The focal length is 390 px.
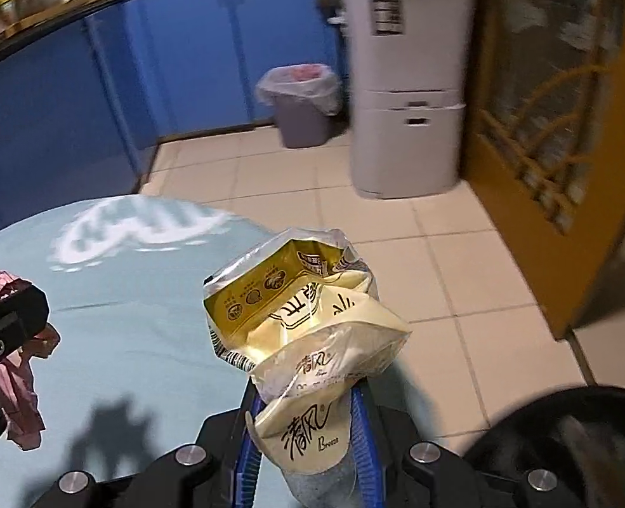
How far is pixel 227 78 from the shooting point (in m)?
1.539

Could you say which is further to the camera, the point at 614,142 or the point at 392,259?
the point at 392,259

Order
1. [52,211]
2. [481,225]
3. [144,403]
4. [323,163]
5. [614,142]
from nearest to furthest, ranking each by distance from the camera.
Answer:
[144,403], [52,211], [614,142], [481,225], [323,163]

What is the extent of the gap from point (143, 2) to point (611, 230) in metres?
1.729

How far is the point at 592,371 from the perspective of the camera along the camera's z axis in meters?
0.710

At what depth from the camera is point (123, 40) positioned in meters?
1.273

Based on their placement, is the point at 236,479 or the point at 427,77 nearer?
the point at 236,479

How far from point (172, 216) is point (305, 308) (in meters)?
0.215

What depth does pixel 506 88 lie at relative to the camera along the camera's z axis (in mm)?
921

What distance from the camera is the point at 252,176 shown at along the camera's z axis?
1438 millimetres

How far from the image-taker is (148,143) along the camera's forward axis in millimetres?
1564

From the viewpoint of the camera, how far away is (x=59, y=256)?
271 mm

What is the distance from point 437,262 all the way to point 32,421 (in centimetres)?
103.9

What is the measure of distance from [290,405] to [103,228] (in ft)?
0.866

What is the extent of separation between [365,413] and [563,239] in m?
0.880

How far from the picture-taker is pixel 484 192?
3.808 feet

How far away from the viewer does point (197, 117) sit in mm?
1661

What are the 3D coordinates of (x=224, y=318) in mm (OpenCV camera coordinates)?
(-27, 19, 115)

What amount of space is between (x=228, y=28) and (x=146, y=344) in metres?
1.545

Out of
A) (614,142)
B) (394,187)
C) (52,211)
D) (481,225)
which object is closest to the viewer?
(52,211)

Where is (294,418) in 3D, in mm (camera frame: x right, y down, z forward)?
(-5, 45, 100)

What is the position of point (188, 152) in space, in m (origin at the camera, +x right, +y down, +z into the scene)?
(-0.551, -0.460, 1.643)

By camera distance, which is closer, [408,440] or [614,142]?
[408,440]
